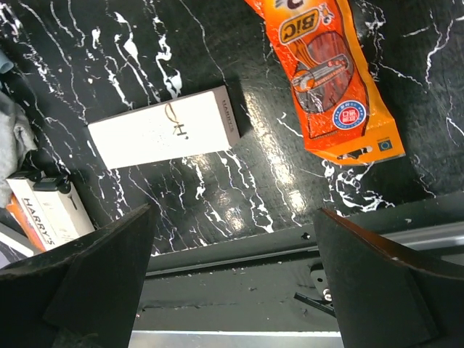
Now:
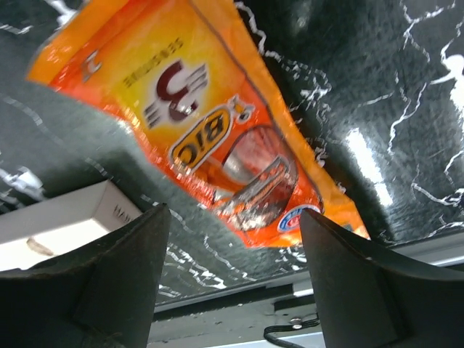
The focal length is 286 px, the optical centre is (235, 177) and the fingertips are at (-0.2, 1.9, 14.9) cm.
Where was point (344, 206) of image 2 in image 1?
[386, 119]
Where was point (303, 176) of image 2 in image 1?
[357, 75]
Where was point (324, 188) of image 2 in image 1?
[371, 92]
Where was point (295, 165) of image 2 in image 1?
[353, 65]
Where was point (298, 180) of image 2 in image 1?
[353, 77]
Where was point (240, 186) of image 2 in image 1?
[314, 64]
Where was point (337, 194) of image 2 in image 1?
[381, 103]
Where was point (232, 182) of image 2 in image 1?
[309, 59]
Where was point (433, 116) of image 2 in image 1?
[460, 49]
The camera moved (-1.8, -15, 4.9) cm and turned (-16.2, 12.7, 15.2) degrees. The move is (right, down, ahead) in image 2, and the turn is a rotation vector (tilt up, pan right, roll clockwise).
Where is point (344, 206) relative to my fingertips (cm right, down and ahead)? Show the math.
Same point in image 1: (386, 119)
Lens distortion: small
With the camera's turn undone = (386, 119) rotated by (16.2, -12.7, -15.2) degrees = (294, 5)
Disparity in y = 5 − 206 = -201 px
Pixels from centre = 5 − 177 = -172 px
Depth = (focal length × move down − pixels from centre × move ahead) ÷ disparity = (286 × (-15) − (-172) × 4.9) ÷ (-201) = (-4290 − (-842.8)) ÷ (-201) = -3447.2 ÷ (-201) = 17.2 cm
Right of the camera = (x − centre x) × depth ÷ focal length = (344 − 235) × 17.2 ÷ 286 = 6.6 cm
Down from the camera = (y − centre y) × depth ÷ focal length = (206 − 177) × 17.2 ÷ 286 = 1.7 cm
Offset = (right, down, depth) − fingertips = (6.6, 1.7, 17.2) − (-0.2, 1.9, 14.9) = (6.8, -0.2, 2.3) cm
Is that point where the fingertips would close? no
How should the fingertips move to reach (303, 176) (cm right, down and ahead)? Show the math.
Same point in image 1: (357, 75)
Lens distortion: small
With the camera's turn undone = (357, 75) rotated by (16.2, -12.7, -15.2) degrees = (257, -44)
Disparity in y = -44 − 176 = -220 px
Pixels from centre = -44 − 177 = -221 px
Depth = (focal length × move down − pixels from centre × move ahead) ÷ disparity = (286 × (-15) − (-221) × 4.9) ÷ (-220) = (-4290 − (-1082.9)) ÷ (-220) = -3207.1 ÷ (-220) = 14.6 cm
Right of the camera = (x − centre x) × depth ÷ focal length = (303 − 235) × 14.6 ÷ 286 = 3.5 cm
Down from the camera = (y − centre y) × depth ÷ focal length = (176 − 177) × 14.6 ÷ 286 = -0.1 cm
Offset = (right, down, depth) − fingertips = (3.5, -0.1, 14.6) − (-0.2, 1.9, 14.9) = (3.7, -2.0, -0.3) cm
Is that point where the fingertips would close? maybe
